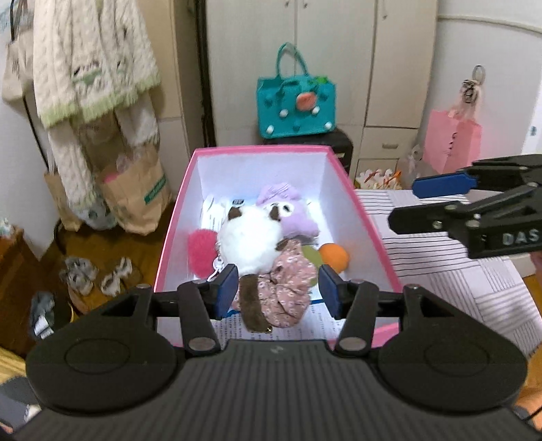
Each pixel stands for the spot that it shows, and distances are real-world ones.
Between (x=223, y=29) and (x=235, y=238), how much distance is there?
0.928m

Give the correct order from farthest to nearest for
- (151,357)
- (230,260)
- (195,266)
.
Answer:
(195,266) → (230,260) → (151,357)

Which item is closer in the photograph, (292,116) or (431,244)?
(431,244)

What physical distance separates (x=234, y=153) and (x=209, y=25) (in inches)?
30.99

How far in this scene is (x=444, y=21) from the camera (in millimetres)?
730

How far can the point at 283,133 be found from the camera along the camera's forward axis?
948mm

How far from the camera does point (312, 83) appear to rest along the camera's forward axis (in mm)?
837

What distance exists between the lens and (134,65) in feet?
2.542

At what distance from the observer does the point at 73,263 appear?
1039 millimetres

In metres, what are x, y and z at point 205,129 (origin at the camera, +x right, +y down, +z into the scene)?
(-0.364, -0.495, 1.317)

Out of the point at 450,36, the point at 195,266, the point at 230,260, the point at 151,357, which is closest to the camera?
the point at 151,357

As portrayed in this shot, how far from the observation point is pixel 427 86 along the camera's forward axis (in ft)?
3.269

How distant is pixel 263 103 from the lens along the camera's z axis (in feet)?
2.781

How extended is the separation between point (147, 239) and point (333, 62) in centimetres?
126.7

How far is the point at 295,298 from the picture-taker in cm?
25.4

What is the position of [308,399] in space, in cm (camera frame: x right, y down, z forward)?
(0.8, 3.7, 4.4)

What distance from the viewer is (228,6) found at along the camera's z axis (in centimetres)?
72.3

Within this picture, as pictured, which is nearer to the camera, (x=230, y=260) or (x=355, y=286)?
(x=355, y=286)

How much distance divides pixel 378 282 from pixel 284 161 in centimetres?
23.4

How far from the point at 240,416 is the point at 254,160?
1.209 ft

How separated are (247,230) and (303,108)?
72.2 centimetres

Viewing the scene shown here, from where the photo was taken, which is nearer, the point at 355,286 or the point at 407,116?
the point at 355,286

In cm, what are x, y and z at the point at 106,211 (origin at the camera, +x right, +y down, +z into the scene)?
(-78.3, -3.3, 104.2)
